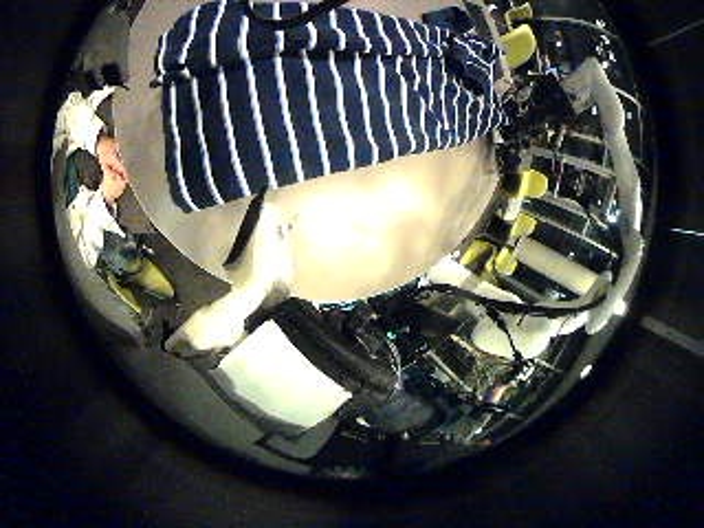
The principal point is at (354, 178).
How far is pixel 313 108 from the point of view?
15.6cm

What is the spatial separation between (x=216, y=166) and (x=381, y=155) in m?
0.172

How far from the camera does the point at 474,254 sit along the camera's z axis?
2163 mm

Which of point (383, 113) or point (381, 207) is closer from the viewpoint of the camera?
point (383, 113)

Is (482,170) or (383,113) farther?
(482,170)

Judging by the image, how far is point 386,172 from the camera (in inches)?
8.67

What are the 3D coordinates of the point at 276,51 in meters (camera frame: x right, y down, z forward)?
(-0.069, -0.112, 0.115)

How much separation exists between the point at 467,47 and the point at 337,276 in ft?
1.304

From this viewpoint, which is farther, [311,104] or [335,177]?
[335,177]

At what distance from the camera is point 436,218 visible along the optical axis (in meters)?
0.303

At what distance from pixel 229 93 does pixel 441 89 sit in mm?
269

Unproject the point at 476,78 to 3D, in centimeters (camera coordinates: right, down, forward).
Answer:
(19.7, -16.2, 20.3)

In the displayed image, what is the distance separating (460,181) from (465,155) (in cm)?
5.6

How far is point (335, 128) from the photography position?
169 mm

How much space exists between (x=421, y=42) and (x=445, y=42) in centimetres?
6.0

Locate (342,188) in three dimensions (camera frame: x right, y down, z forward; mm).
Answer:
(-15, 12, 198)

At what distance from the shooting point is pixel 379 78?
177 mm

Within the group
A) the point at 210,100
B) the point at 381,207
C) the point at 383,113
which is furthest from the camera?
the point at 381,207

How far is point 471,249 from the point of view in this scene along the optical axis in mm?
2199

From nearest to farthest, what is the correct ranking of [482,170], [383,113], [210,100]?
[210,100]
[383,113]
[482,170]

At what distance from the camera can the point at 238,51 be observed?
0.317 feet

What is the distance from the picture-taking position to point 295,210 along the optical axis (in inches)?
7.06

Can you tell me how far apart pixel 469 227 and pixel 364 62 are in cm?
47.5
